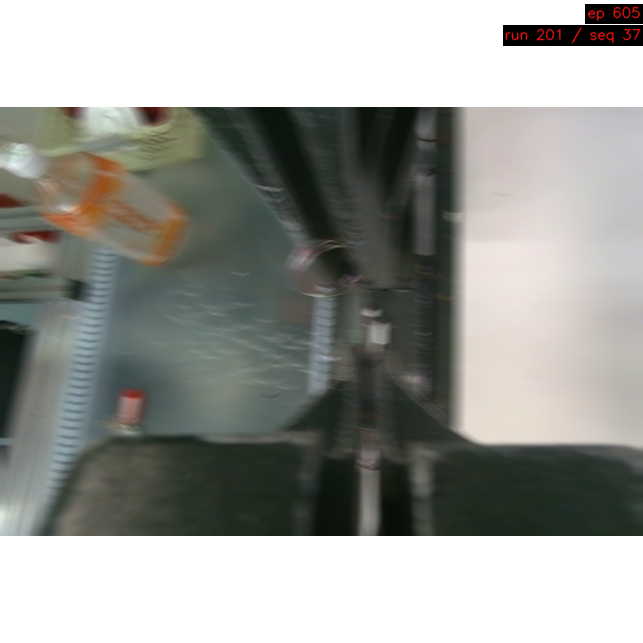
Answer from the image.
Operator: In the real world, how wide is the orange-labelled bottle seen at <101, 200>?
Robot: 3.6 inches
